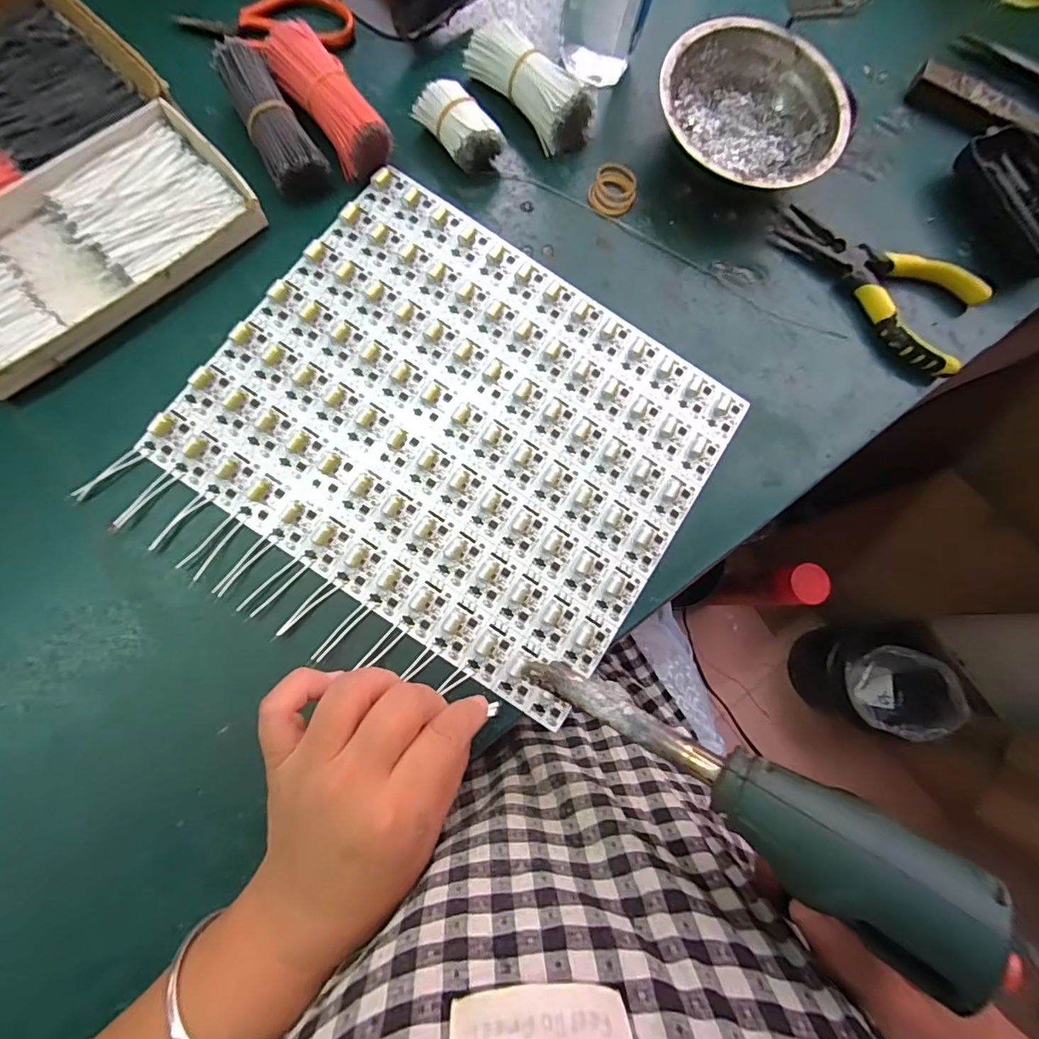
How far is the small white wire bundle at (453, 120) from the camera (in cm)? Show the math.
Edge pixels: (424, 87), (492, 163)
Physical span ≈ 6.7 cm
Span in pixels = √((492 − 424)² + (163 − 87)²) = 102 px
Focal length ≈ 500 px
Depth = focal length × physical span ÷ span in pixels = 500 × 6.7 ÷ 102 = 32.8 cm
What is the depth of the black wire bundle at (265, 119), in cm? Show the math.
Edge pixels: (217, 44), (317, 196)
Physical span ≈ 11.4 cm
Span in pixels = √((317 − 217)² + (196 − 44)²) = 182 px
Depth = focal length × physical span ÷ span in pixels = 500 × 11.4 ÷ 182 = 31.3 cm
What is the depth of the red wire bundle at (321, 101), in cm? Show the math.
Edge pixels: (272, 21), (379, 168)
Physical span ≈ 11.6 cm
Span in pixels = √((379 − 272)² + (168 − 21)²) = 182 px
Depth = focal length × physical span ÷ span in pixels = 500 × 11.6 ÷ 182 = 31.9 cm
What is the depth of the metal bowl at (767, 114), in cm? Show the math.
Edge pixels: (659, 102), (853, 102)
Physical span ≈ 13.3 cm
Span in pixels = 853 − 659 = 194 px
Depth = focal length × physical span ÷ span in pixels = 500 × 13.3 ÷ 194 = 34.3 cm
